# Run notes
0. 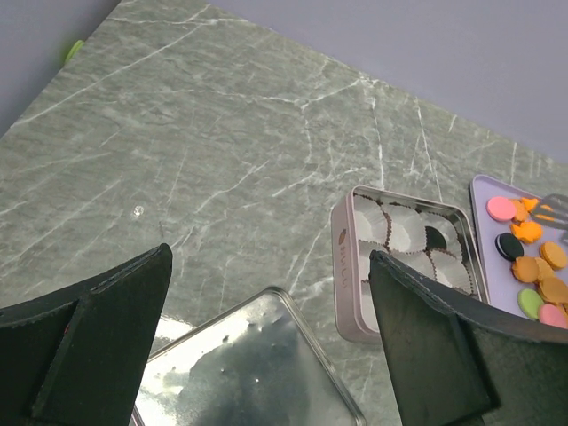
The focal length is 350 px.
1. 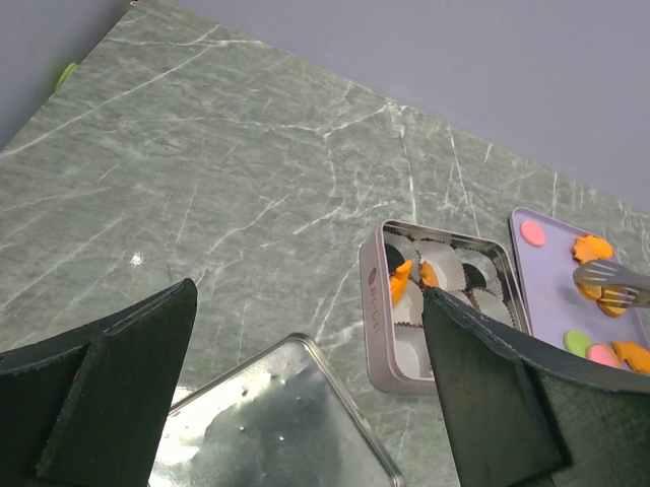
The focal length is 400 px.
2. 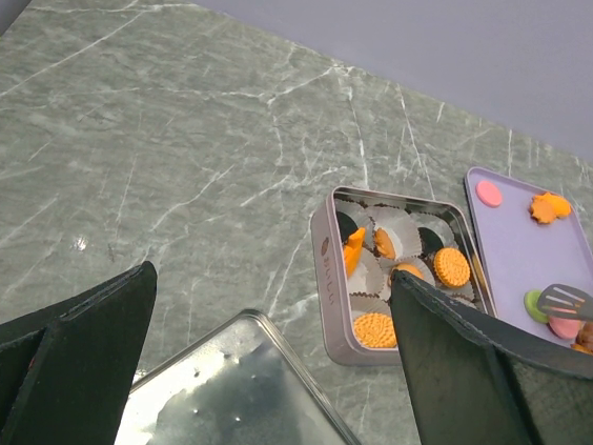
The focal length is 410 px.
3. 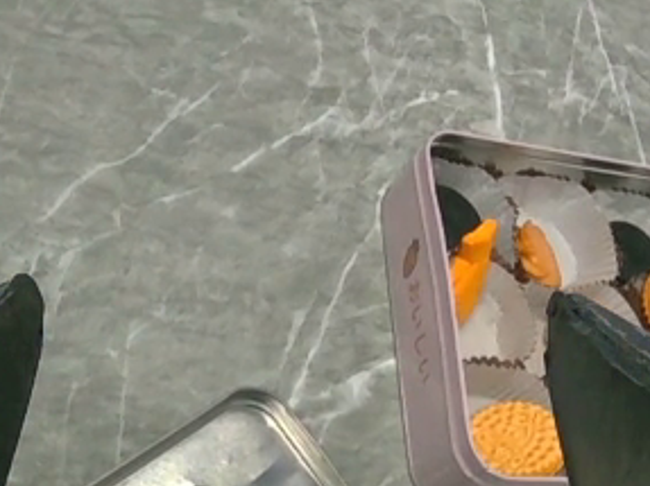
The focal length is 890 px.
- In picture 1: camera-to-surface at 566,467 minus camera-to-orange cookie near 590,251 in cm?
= -56.4
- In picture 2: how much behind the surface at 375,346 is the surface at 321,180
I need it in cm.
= 12.5
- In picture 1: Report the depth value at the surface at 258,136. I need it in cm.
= 52.9
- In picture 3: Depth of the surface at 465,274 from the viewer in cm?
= 44.0
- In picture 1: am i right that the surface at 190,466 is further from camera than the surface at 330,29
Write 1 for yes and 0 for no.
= 0
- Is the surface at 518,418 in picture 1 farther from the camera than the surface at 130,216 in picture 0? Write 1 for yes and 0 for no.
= 0
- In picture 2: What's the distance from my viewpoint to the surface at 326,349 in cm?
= 41.3
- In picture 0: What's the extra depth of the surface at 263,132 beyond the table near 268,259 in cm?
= 8.8
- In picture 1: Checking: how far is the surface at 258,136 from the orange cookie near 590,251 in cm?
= 54.6
